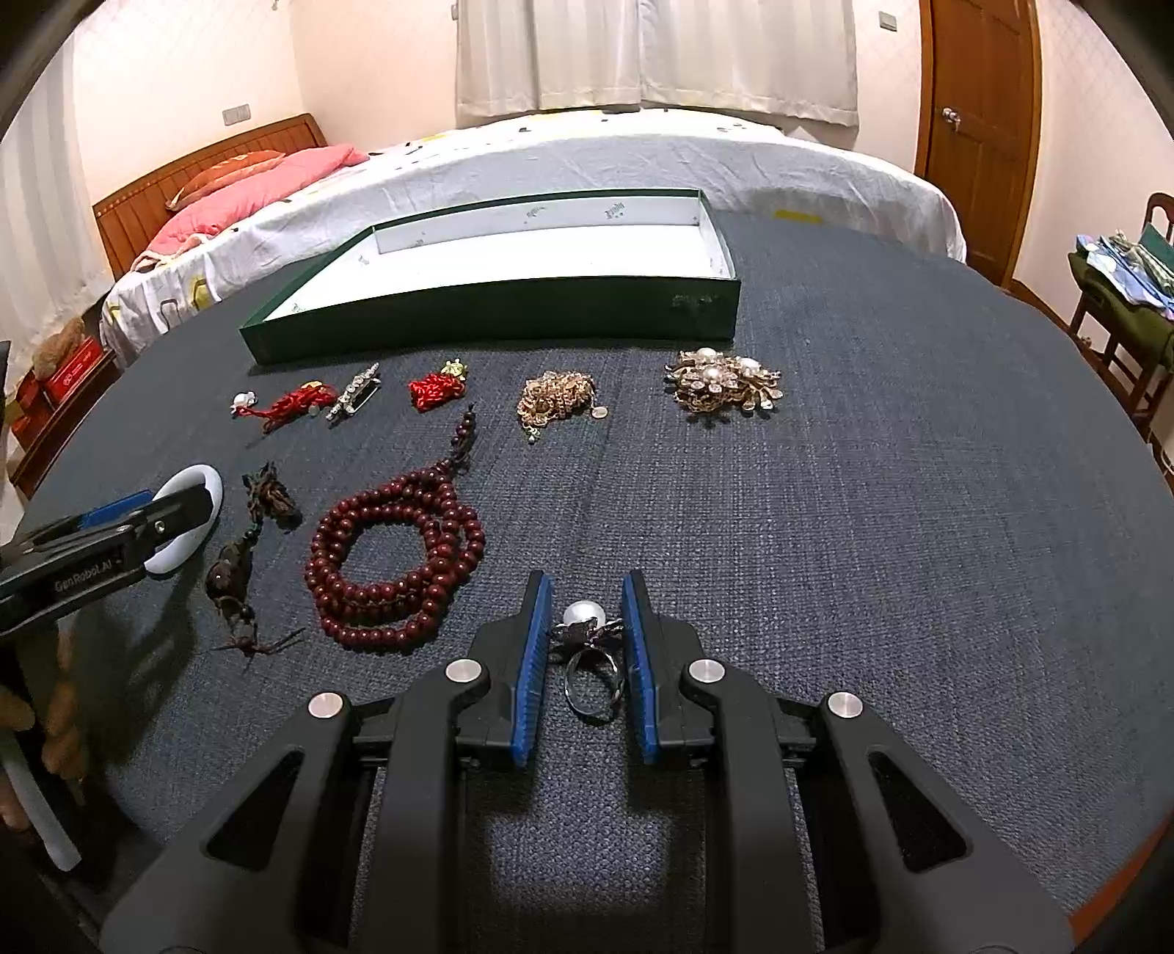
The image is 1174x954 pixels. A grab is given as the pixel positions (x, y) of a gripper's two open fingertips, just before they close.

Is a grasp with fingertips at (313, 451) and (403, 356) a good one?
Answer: No

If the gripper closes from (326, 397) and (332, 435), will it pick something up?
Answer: No

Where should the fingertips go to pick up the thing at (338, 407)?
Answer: [[340, 393], [384, 402]]

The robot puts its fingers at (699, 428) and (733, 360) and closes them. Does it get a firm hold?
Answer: Yes

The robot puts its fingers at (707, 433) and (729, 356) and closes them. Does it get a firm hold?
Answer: Yes

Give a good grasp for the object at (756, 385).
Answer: [[668, 409], [790, 379]]

